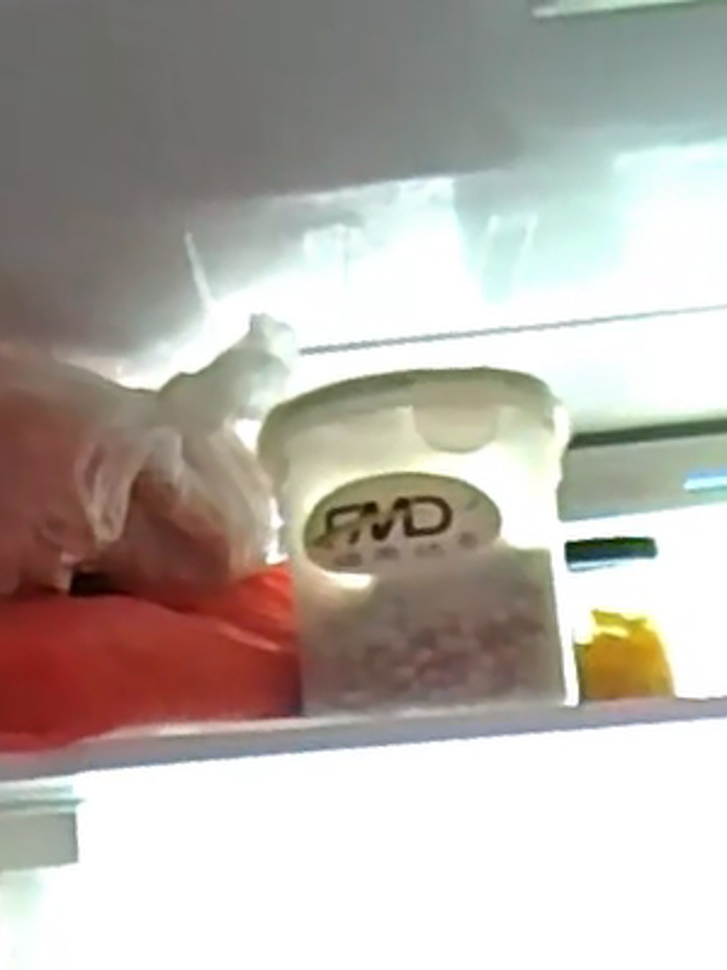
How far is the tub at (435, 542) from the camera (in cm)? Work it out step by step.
Edges: (417, 369), (416, 709)
Actual size ≈ 11.9 cm
Size in the image = √((417 - 416)² + (709 - 369)²) = 340 px
Focal length ≈ 1540 px
Distance from the camera = focal length × actual size / size in the image = 1540 × 11.9 / 340 = 53.9 cm
